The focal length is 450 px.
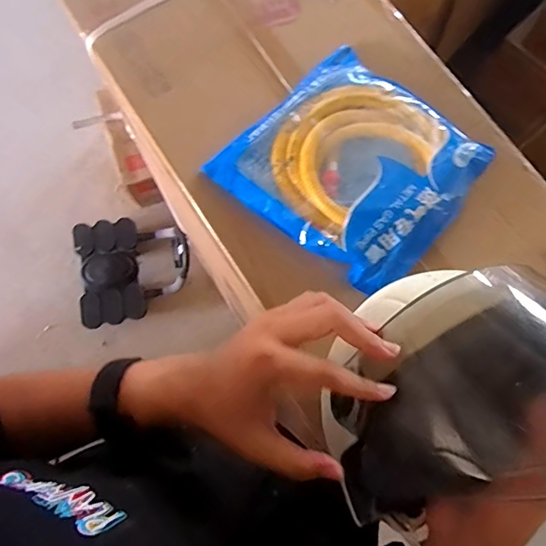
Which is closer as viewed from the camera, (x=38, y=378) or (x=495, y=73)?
(x=38, y=378)

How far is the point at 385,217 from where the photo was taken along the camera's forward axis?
551mm

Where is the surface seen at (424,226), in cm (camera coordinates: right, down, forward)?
(18.8, -5.8, 56.4)

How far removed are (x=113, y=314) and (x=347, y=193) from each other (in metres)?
1.18

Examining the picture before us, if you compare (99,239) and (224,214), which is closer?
(224,214)

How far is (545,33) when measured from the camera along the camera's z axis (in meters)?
1.13

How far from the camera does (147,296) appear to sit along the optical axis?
1511mm

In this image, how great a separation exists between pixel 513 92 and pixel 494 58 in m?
0.12

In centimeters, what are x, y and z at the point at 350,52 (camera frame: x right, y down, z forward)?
(11.4, -32.5, 67.0)

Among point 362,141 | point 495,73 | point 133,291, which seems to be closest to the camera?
point 362,141

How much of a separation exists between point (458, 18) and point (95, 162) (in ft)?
4.46

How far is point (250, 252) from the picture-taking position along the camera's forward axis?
0.61 meters

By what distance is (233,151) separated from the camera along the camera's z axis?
603mm

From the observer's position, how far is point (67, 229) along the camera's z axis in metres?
1.75

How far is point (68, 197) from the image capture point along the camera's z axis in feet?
5.63

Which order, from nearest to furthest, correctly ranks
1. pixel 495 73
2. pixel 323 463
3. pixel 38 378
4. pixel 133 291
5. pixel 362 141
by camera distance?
pixel 323 463 < pixel 38 378 < pixel 362 141 < pixel 495 73 < pixel 133 291

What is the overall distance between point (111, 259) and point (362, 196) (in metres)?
1.22

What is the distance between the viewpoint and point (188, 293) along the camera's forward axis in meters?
1.65

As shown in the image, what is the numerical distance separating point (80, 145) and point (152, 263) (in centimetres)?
56.0

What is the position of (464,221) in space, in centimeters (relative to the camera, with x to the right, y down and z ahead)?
(25.5, -6.9, 60.4)

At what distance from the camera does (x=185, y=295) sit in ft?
5.45

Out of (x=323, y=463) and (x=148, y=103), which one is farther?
(x=148, y=103)

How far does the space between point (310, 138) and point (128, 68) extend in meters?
0.28
